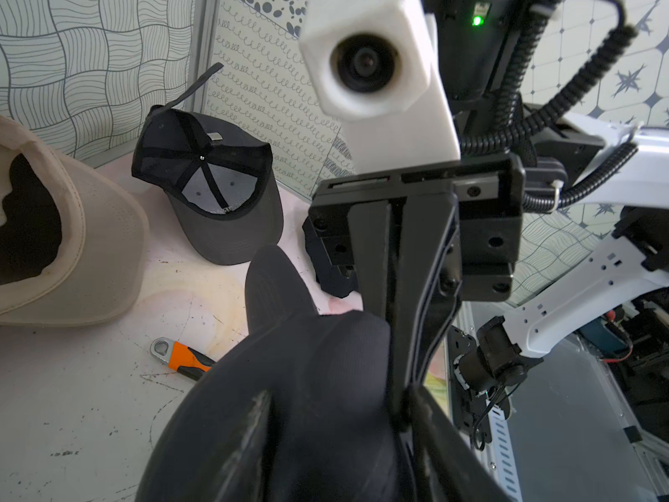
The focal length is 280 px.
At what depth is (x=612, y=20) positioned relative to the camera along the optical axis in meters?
0.43

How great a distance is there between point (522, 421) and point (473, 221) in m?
0.59

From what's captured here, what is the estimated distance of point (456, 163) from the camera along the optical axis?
5.01 inches

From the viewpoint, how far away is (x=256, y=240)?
0.49 meters

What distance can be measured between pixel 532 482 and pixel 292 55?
0.86m

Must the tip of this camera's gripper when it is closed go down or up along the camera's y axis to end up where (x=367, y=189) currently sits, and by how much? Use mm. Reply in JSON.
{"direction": "up", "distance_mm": 76}

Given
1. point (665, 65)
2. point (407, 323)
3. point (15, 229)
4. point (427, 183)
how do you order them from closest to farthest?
point (407, 323) → point (427, 183) → point (15, 229) → point (665, 65)

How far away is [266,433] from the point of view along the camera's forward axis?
0.07 m

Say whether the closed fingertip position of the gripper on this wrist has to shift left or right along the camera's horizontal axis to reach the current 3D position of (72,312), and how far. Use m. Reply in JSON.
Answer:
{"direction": "left", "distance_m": 0.284}

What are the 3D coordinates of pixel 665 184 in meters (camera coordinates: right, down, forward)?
(0.264, -0.050, 0.214)

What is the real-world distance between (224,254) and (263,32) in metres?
0.44

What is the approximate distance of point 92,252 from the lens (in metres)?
0.35

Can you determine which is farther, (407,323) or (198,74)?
(198,74)

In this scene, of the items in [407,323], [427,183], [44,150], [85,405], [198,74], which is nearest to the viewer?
[407,323]

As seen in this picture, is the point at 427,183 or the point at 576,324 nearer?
the point at 427,183

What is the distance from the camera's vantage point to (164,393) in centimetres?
33.1

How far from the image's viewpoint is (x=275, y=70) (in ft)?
2.01

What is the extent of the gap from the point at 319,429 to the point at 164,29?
68.7cm

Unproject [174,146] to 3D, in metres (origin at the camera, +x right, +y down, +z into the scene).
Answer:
(-0.287, -0.176, 0.511)

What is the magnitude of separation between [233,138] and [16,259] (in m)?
0.31

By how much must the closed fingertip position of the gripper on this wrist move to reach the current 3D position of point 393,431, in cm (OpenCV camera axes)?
(1.4, 0.0, -1.4)

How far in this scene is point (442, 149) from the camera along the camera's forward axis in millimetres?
124

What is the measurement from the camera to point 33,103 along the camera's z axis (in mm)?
381

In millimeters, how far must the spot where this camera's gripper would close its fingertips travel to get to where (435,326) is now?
57

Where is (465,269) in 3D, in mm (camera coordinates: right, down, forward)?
(69, 9, 147)

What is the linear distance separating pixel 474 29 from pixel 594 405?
0.89 metres

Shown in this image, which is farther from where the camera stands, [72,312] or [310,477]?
[72,312]
